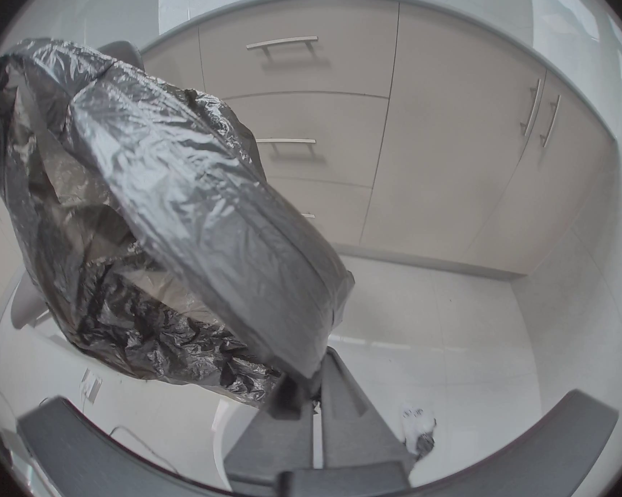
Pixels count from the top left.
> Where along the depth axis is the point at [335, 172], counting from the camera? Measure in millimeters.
around 459 millimeters
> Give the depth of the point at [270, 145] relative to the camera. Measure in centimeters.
around 44.0 centimeters
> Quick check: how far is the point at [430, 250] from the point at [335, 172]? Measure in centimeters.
around 41.0 centimeters
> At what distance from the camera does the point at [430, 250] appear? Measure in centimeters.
around 56.2 centimeters
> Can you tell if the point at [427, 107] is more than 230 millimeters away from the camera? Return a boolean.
true
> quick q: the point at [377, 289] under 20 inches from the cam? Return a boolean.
false
